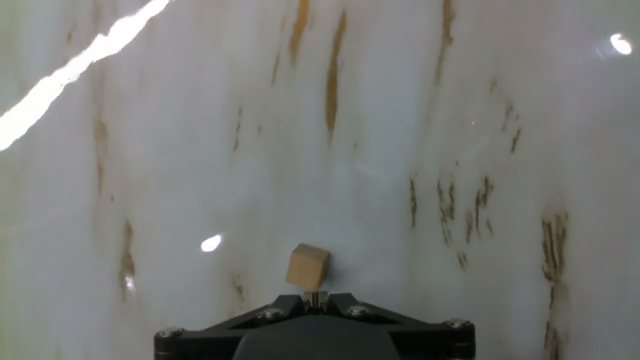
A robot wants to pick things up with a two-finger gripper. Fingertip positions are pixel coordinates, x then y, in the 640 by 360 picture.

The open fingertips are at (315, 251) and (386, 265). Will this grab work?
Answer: No

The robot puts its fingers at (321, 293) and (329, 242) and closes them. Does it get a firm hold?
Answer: Yes

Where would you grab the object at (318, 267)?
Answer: [[277, 256], [345, 271]]

